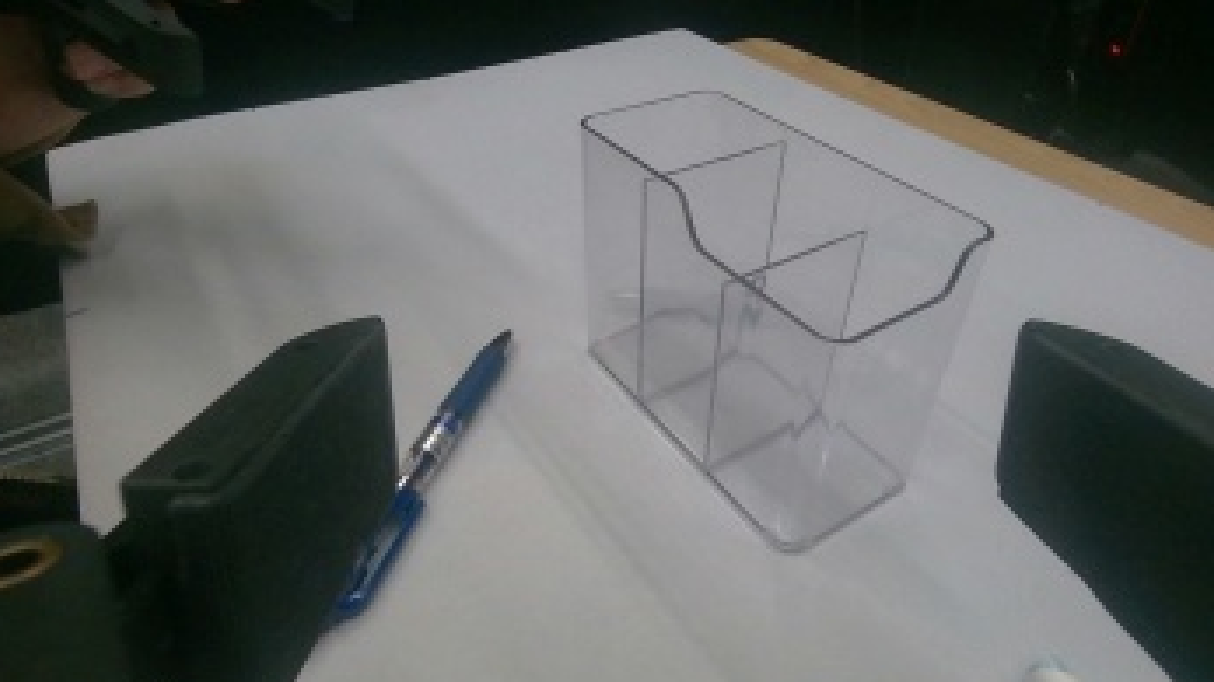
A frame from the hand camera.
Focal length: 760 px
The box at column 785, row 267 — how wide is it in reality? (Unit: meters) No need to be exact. About 0.13 meters.
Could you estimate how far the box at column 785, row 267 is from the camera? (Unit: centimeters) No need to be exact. About 23 centimeters.
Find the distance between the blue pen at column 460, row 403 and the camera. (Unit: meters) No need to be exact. About 0.28 meters.
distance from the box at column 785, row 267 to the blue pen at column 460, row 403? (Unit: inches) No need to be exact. About 5 inches.
